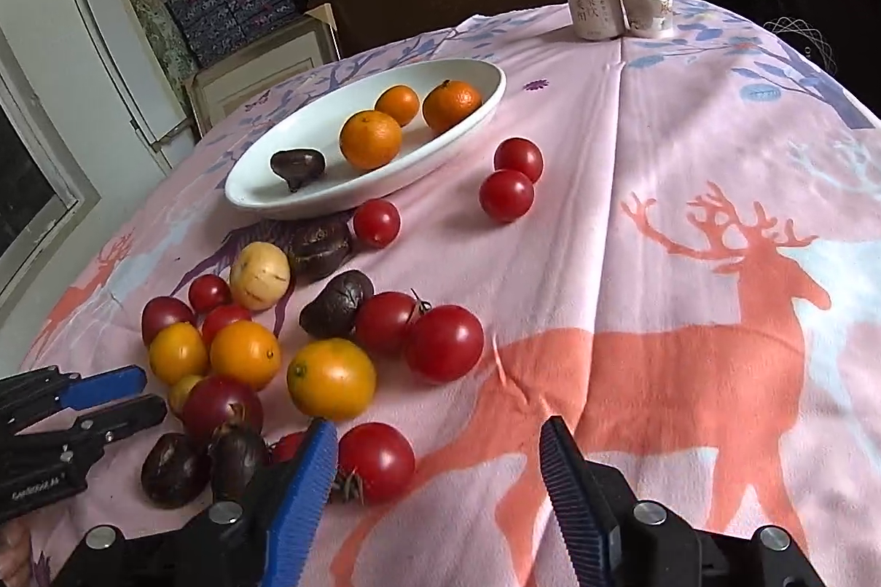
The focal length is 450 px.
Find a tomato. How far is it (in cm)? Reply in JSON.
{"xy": [376, 462], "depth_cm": 14.6}
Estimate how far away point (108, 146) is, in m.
1.136
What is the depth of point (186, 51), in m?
1.353
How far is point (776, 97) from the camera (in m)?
0.246
